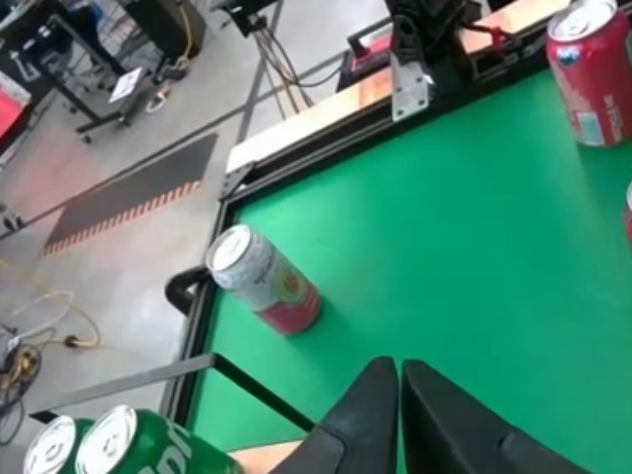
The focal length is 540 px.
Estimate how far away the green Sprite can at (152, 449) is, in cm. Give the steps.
Actual span ≈ 10.4 cm
Endpoints: (79, 448), (222, 451)
Span in the image = √((222 − 79)² + (451 − 448)²) = 143 px
Distance = focal length × actual span / span in the image = 540 × 10.4 / 143 = 39.3 cm
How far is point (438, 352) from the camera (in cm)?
48.1
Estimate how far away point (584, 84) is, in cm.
45.8
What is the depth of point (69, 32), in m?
4.104
